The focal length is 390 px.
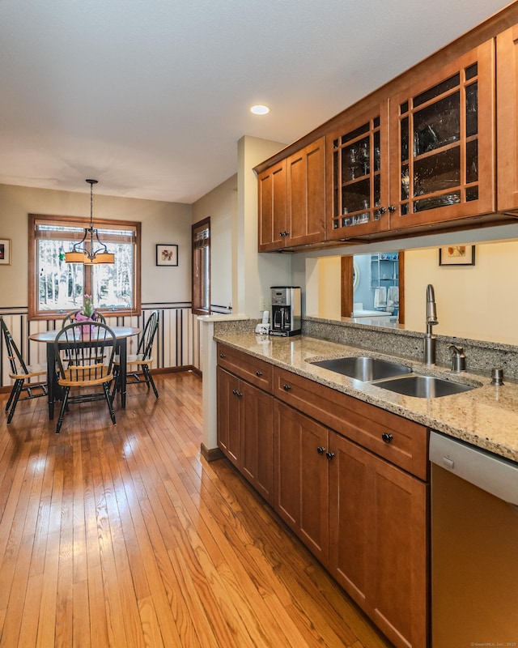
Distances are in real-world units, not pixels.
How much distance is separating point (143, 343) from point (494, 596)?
4730 mm

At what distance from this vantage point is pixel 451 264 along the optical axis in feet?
11.8

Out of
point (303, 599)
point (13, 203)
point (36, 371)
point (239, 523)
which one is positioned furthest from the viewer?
point (13, 203)

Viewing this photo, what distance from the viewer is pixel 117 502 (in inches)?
92.5

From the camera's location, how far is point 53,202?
16.5 ft

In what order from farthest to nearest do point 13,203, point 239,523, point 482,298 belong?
point 13,203 → point 482,298 → point 239,523

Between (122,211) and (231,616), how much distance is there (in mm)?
5096

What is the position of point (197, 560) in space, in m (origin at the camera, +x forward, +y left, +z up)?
(1.85, 0.30, -1.14)

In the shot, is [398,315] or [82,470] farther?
[398,315]

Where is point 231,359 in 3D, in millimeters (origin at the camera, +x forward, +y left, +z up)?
(2627, 185, -240)

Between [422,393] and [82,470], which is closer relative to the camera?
[422,393]

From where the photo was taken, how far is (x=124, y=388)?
425cm

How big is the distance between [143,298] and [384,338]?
13.7 ft

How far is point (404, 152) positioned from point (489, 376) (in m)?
1.08

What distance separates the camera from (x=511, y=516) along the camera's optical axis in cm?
98

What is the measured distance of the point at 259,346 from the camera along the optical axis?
2473 millimetres

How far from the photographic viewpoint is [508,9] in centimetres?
137

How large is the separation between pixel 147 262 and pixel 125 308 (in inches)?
28.7

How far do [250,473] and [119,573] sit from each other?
88 cm

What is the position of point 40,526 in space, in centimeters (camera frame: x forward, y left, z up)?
(211, 120, -111)

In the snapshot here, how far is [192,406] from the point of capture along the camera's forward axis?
4.20m

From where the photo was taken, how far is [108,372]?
3938 millimetres
